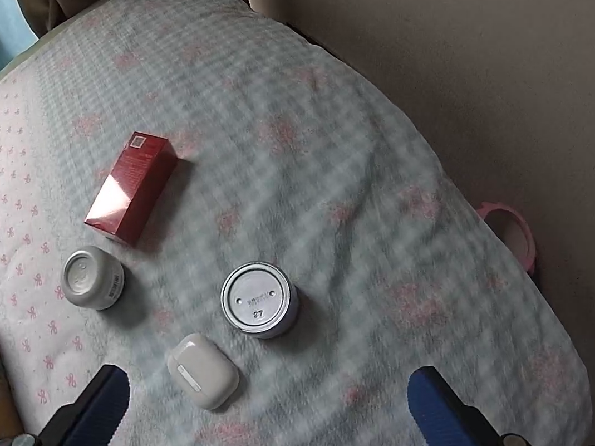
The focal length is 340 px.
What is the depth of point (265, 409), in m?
0.243
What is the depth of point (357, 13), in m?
0.405
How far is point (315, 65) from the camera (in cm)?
33.3
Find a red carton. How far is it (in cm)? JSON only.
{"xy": [124, 201], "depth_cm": 27.9}
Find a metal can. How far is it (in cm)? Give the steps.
Pixel: (260, 302)
Edges: (243, 332), (276, 266)
Span in pixels = √((276 - 243)² + (332 - 266)²) = 74 px
Physical span ≈ 5.1 cm
Distance from the camera = focal length · physical span / span in pixels = 340 · 5.1 / 74 = 23.4 cm
